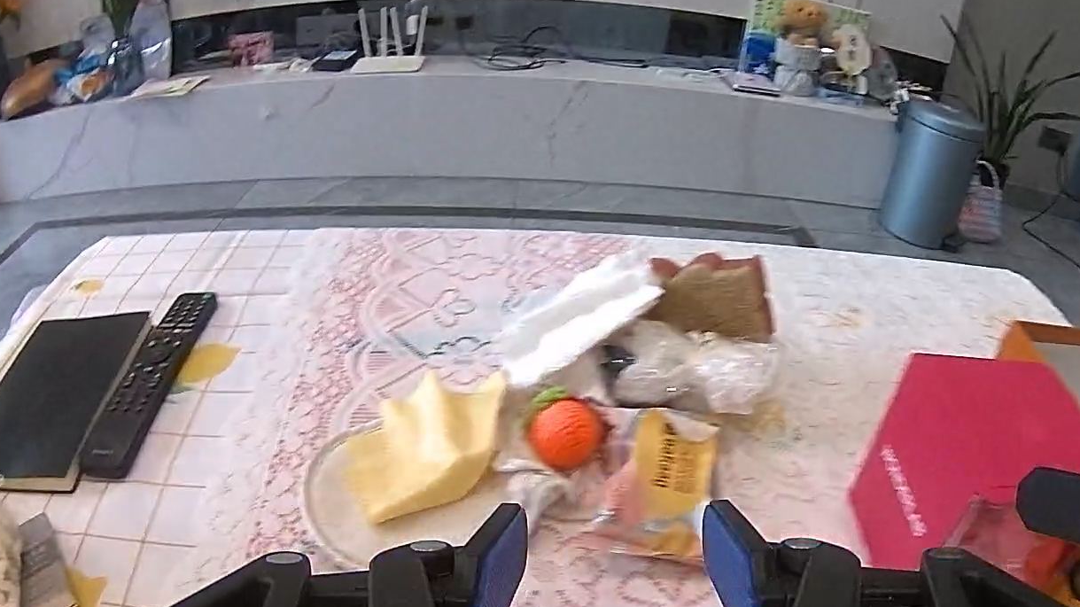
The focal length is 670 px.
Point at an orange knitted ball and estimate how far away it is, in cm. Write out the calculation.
Location: (567, 433)
Endpoints: (548, 406), (587, 464)
Span in the image = sqrt((587 - 548)^2 + (464 - 406)^2) = 70 px
Physical span: about 4.3 cm
Depth = focal length * physical span / span in the image = 670 * 4.3 / 70 = 41.2 cm
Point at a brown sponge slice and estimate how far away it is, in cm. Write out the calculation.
Location: (718, 296)
Endpoints: (663, 288), (769, 300)
Span in the image = sqrt((769 - 663)^2 + (300 - 288)^2) = 107 px
Physical span: about 7.6 cm
Depth = focal length * physical span / span in the image = 670 * 7.6 / 107 = 47.6 cm
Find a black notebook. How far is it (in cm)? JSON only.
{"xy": [53, 393], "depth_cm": 38.7}
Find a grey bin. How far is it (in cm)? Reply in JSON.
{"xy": [930, 172], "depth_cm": 164.0}
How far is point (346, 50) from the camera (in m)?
1.661
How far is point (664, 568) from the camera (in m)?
0.364
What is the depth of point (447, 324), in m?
0.527
